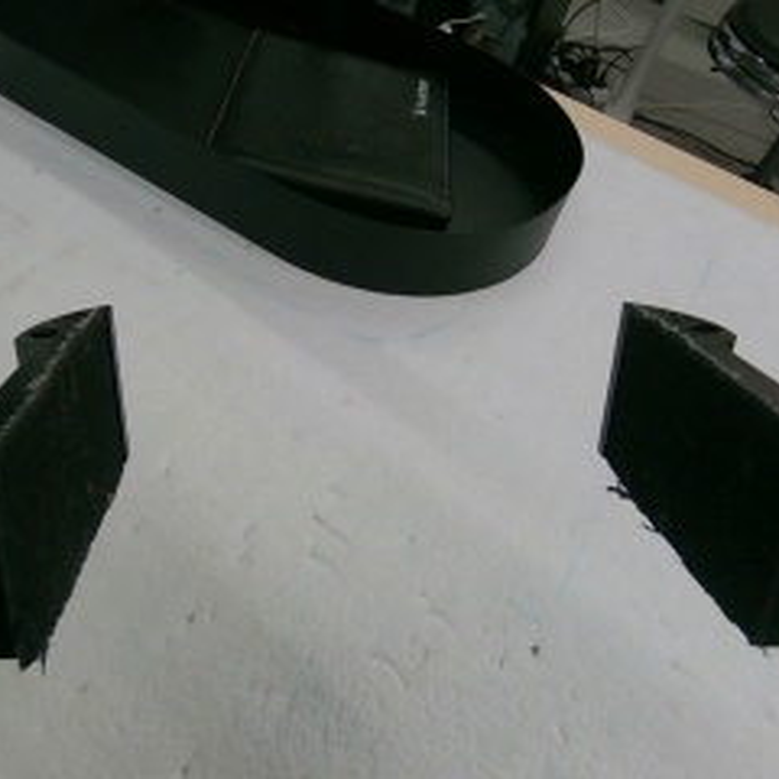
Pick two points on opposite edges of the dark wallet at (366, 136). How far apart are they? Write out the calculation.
Real size ~ 9.5 cm
Edges: (231, 91), (447, 163)
Apparent size = sqrt((447 - 231)**2 + (163 - 91)**2) = 228 px
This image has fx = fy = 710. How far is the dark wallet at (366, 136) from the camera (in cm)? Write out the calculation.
Distance from the camera = focal length * real size / apparent size = 710 * 9.5 / 228 = 29.6 cm
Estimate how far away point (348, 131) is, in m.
0.29
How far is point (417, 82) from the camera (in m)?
0.33
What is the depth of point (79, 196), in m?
0.26
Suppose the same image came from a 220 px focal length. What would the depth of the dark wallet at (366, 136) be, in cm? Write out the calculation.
Distance from the camera = focal length * real size / apparent size = 220 * 9.5 / 228 = 9.2 cm
